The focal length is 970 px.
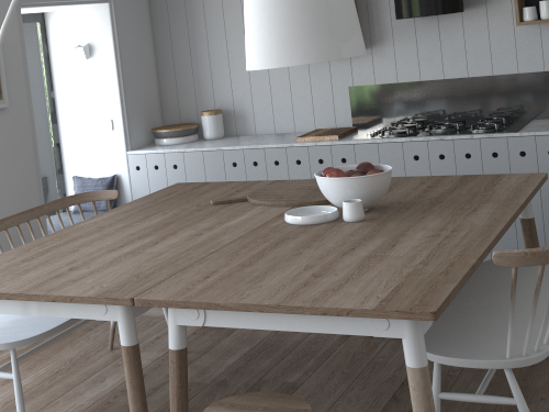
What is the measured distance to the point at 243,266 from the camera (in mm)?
3353

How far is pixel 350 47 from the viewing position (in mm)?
3526

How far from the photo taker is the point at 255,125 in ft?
23.4

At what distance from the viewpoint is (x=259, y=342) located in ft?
16.2

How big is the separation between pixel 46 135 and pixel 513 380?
461 cm

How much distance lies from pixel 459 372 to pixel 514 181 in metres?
0.84

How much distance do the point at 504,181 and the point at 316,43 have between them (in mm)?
1351

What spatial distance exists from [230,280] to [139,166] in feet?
12.6

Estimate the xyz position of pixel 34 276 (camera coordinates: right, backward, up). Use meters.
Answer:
(-0.86, -3.47, -0.26)

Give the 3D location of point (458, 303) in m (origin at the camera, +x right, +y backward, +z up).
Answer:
(0.66, -3.75, -0.35)

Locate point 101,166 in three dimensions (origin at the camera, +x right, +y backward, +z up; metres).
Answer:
(-1.26, -7.04, 0.28)

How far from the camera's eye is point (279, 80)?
6.97 meters

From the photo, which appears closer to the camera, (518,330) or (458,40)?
(518,330)

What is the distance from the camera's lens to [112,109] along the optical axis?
22.7 feet

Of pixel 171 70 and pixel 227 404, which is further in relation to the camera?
pixel 171 70

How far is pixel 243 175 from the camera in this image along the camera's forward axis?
6.61m

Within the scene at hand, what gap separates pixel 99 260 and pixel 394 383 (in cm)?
142

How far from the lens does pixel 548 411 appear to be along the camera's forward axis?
3.92 meters

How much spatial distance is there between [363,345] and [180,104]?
311cm

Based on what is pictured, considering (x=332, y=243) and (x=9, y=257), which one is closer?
(x=332, y=243)

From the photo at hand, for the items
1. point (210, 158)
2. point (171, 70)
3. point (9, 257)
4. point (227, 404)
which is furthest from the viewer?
point (171, 70)

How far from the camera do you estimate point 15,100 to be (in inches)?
226

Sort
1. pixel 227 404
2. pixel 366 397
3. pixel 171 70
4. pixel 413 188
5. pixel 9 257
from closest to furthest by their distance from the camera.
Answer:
pixel 227 404
pixel 9 257
pixel 366 397
pixel 413 188
pixel 171 70
